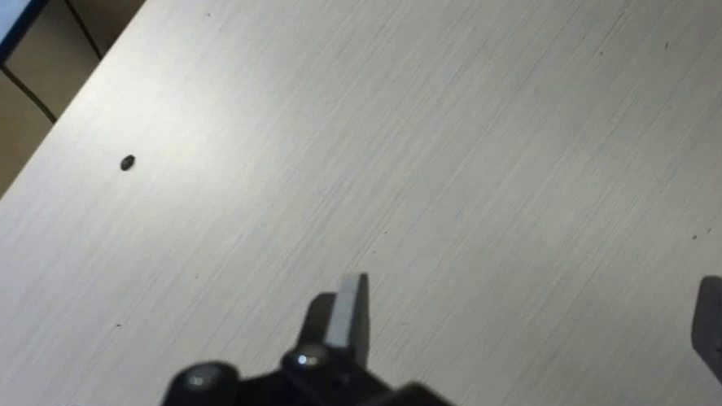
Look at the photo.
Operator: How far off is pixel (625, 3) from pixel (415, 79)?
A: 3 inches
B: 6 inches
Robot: B
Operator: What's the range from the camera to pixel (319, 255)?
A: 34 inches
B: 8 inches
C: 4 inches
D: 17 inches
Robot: D
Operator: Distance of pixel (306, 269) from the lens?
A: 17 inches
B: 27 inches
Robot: A
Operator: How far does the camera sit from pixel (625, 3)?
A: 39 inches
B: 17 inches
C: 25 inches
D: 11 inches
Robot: B
